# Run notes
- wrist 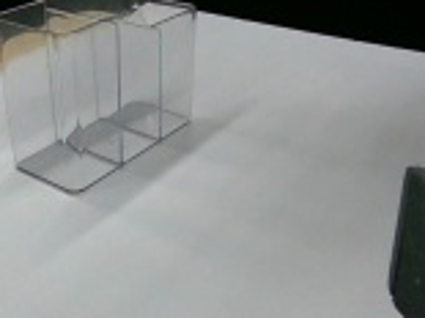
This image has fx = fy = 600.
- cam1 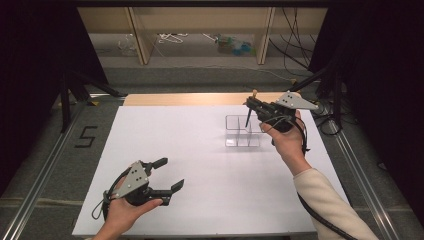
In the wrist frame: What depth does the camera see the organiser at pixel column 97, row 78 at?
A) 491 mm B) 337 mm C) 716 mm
B
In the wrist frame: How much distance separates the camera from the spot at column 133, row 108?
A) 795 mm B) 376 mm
B
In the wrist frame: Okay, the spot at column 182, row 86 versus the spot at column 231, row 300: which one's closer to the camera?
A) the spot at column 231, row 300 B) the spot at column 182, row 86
A
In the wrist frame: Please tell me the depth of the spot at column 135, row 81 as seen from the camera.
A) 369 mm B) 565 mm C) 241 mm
A
